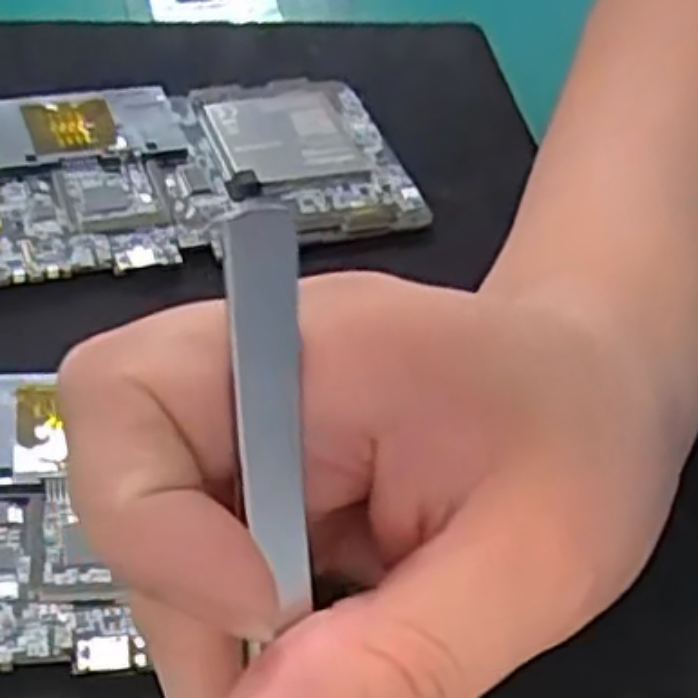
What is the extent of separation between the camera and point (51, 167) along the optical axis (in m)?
0.297

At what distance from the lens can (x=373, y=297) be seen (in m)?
0.158

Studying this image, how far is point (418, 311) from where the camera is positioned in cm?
16.0

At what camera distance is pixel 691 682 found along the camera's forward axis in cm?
22.4

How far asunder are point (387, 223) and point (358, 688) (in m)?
0.187

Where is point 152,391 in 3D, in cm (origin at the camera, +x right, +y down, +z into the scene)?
(-2.6, 0.6, 13.8)

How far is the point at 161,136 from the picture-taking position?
1.033 feet

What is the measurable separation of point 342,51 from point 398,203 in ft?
0.280

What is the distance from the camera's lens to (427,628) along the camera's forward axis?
14.8 centimetres

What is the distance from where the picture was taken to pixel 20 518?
22.0 centimetres

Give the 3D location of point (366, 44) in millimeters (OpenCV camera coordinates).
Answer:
(5, -103, 381)

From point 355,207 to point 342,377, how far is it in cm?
16.7

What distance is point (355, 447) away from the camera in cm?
15.2

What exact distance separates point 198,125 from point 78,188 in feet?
0.160

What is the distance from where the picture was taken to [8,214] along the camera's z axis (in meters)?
0.284

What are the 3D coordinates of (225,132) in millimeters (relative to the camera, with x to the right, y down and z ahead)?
(-37, -63, 324)

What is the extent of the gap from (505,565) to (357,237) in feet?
0.544
